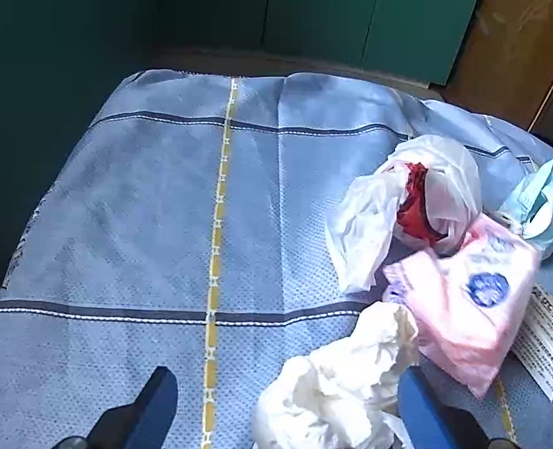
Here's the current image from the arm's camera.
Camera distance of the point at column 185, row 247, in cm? 21.4 cm
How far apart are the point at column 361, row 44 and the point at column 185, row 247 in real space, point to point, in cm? 157.3 cm
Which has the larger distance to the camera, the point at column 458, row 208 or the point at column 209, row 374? The point at column 458, row 208
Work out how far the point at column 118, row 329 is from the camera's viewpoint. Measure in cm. 17.4 cm
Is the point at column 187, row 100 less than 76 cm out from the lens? Yes
